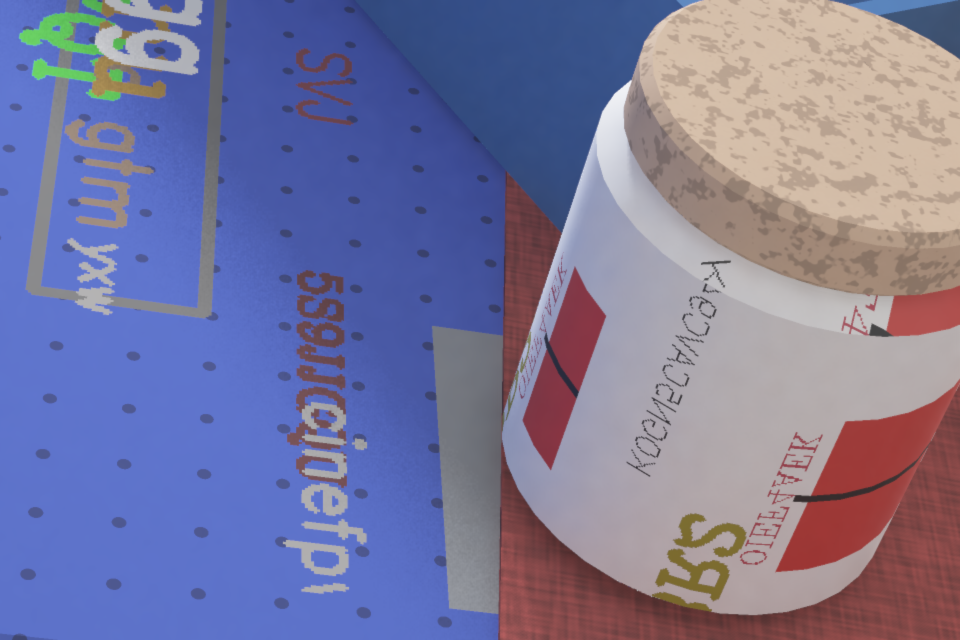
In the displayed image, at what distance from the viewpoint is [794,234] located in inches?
15.76

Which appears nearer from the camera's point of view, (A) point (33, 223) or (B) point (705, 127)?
(B) point (705, 127)

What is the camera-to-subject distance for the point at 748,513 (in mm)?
438

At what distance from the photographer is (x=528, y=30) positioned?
21.35 inches

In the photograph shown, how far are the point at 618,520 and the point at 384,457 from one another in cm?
5.7

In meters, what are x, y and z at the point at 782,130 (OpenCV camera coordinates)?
(0.055, -0.035, 0.416)

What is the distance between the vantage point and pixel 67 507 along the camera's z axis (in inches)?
17.61

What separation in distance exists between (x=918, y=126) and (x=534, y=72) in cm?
13.7

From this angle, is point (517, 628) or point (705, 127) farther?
point (517, 628)

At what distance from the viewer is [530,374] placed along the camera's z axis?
463 millimetres

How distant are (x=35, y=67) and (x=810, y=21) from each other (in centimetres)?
20.1

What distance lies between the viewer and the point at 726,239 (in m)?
0.407

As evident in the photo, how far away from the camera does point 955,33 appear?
533mm

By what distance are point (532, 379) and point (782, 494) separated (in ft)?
0.190

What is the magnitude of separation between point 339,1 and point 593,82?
0.105 meters

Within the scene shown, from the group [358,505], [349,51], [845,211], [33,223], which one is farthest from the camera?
[349,51]

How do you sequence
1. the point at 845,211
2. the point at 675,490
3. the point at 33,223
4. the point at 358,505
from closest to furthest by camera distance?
the point at 845,211
the point at 675,490
the point at 358,505
the point at 33,223

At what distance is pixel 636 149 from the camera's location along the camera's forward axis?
16.58 inches

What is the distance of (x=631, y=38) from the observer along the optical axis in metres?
0.511

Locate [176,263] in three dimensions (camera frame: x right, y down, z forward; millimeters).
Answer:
(-68, -13, 510)

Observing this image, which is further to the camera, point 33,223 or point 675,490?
point 33,223

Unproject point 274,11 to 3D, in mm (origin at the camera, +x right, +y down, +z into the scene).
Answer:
(-53, -80, 594)

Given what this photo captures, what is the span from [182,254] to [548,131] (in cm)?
9.4
